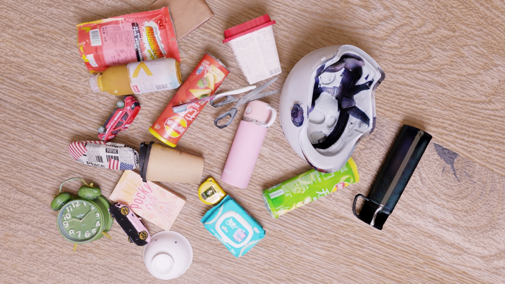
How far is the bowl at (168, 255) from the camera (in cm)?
83.4
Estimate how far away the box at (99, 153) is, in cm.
81.4
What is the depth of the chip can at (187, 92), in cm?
80.9
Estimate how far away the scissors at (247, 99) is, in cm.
80.0
